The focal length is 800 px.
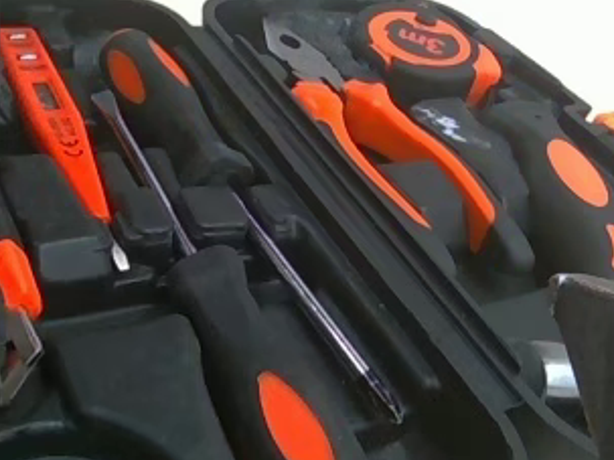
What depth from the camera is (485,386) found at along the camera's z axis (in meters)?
0.21

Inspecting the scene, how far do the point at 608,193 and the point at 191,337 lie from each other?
0.17m

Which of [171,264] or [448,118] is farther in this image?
[448,118]

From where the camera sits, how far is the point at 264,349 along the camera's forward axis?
0.669ft

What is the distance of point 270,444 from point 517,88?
0.749 feet

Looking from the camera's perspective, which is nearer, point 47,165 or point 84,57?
point 47,165

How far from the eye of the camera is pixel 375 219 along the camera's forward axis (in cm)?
25.3

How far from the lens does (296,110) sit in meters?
0.28

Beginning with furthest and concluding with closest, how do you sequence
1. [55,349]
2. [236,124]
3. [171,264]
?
[236,124]
[171,264]
[55,349]

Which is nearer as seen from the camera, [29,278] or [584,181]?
[29,278]

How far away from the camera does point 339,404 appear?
0.685 ft

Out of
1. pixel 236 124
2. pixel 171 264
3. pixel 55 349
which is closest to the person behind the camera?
pixel 55 349

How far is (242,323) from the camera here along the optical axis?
0.21 meters

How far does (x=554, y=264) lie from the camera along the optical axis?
273mm

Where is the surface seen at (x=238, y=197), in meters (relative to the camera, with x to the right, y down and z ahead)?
(-0.022, -0.010, 0.256)

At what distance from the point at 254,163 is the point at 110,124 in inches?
2.01

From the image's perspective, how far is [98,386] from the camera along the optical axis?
0.18 m

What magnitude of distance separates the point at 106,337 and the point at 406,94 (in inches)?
7.35

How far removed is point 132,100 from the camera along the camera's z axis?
0.924 feet

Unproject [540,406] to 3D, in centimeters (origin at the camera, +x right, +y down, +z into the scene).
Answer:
(5.8, 4.4, 20.8)

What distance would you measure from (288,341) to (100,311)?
0.169 feet

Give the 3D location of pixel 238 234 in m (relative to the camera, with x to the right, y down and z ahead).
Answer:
(-0.021, 0.001, 0.242)

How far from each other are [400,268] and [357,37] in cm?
14.7
